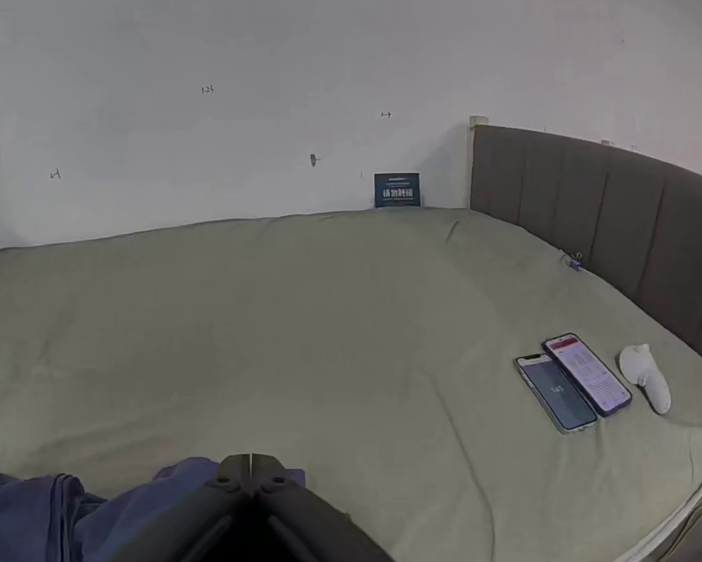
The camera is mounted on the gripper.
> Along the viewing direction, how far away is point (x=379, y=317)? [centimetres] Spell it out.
fifty-nine centimetres
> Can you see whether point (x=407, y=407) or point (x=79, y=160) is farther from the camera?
point (x=79, y=160)
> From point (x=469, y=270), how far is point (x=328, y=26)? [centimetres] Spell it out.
ninety-two centimetres
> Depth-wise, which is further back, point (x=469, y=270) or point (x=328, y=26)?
point (x=328, y=26)
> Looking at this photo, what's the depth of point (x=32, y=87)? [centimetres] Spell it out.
eighty centimetres
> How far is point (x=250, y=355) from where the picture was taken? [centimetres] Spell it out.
forty-eight centimetres
